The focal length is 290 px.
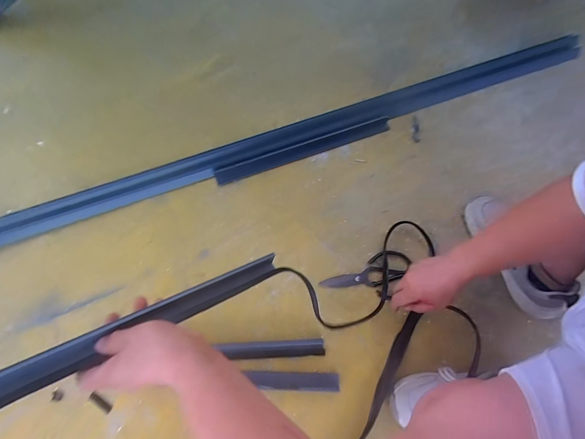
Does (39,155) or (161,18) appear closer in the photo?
(39,155)

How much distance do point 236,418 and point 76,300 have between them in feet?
1.751

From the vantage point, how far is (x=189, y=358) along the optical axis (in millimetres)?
301

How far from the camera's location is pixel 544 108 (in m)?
0.751

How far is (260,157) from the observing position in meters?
0.707

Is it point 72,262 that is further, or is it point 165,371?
point 72,262

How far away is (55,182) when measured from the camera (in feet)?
2.345

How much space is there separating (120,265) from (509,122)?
1007 millimetres

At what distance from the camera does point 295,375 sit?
0.568m

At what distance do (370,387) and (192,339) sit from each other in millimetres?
400

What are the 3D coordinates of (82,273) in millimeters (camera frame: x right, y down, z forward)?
(-463, 118, 641)

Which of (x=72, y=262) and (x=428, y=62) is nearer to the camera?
(x=72, y=262)

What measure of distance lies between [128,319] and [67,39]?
1.046m

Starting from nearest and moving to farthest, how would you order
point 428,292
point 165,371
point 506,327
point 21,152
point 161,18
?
1. point 165,371
2. point 428,292
3. point 506,327
4. point 21,152
5. point 161,18

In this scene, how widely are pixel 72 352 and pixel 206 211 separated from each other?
0.392 meters

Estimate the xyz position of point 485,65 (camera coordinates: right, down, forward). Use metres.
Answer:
(0.522, -0.418, 0.789)

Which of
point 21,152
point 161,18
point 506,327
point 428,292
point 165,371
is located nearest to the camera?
point 165,371

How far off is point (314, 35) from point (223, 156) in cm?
52.2

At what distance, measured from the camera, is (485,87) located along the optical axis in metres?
0.786

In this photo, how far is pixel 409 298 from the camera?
19.98 inches

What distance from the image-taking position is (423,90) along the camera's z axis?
770 mm

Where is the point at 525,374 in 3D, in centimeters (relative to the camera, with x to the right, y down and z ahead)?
(26.1, 17.4, 32.6)

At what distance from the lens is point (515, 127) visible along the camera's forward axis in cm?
74.4
